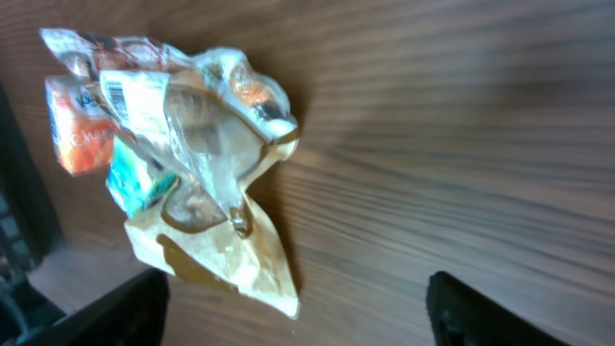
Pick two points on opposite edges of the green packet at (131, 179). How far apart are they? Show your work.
True size ≈ 5.2 cm
Edges: (110, 163), (158, 200)
Size in the image = sqrt((158 - 110)^2 + (200 - 163)^2) = 61 px
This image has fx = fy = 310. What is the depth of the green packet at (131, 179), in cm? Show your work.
Depth = focal length * true size / size in the image = 310 * 5.2 / 61 = 26.4 cm
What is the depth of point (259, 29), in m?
0.178
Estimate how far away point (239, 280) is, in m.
0.202
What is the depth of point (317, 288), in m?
0.222
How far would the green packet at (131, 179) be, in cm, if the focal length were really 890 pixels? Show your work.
Depth = focal length * true size / size in the image = 890 * 5.2 / 61 = 75.9 cm
